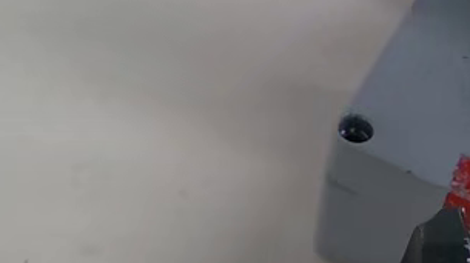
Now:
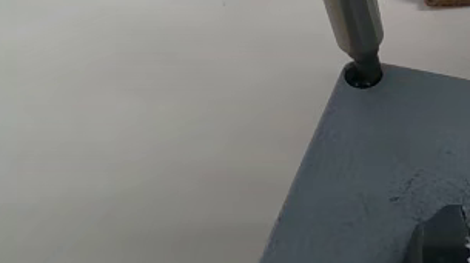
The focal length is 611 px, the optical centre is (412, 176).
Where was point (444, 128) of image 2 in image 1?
out of view
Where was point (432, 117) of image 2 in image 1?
out of view
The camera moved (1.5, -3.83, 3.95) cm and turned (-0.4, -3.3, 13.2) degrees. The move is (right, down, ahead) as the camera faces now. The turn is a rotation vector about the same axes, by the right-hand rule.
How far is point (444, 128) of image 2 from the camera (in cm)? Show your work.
Same point in image 1: out of view, so can't triangulate
Depth ≈ 11.9 cm
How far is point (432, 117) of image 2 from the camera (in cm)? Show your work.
Same point in image 1: out of view, so can't triangulate
Depth ≈ 12.1 cm
